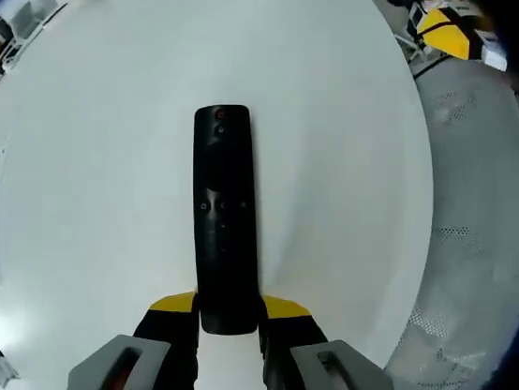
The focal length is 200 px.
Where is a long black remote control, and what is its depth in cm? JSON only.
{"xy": [223, 152], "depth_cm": 11.2}
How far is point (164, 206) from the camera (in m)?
0.13
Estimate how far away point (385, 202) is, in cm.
12.3
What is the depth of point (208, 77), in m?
0.14
